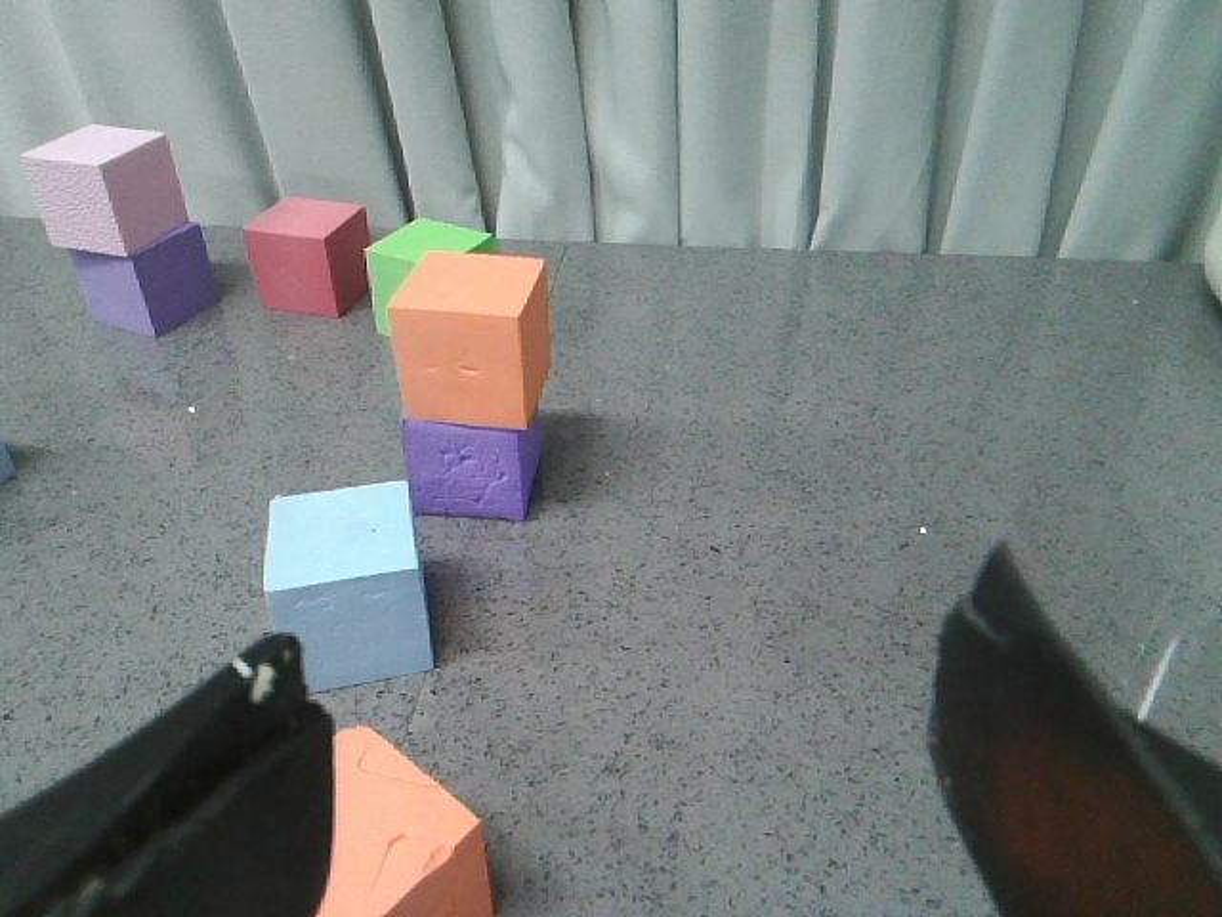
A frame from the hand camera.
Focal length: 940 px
- gripper opening for the large orange cube near (x=468, y=314) (centimetres): 7.7
- the large orange cube near (x=468, y=314) depth from viewpoint (centimetres): 41.8
- the top blue block near (x=329, y=535) distance from viewpoint (centimetres): 38.9
